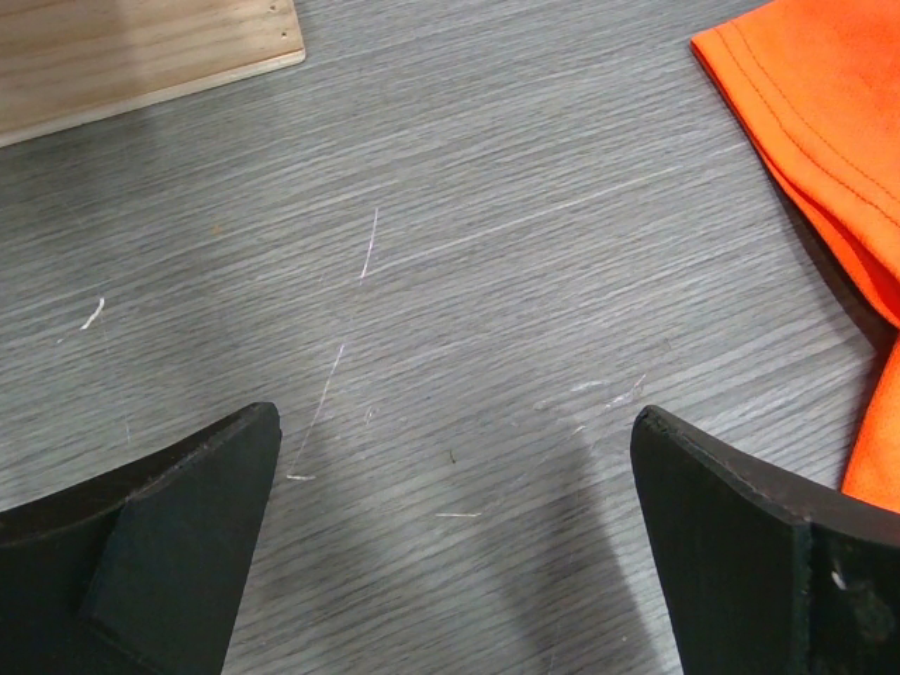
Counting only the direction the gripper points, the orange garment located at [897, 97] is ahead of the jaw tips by 12 centimetres.
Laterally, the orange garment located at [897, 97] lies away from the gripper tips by 16 centimetres to the right.
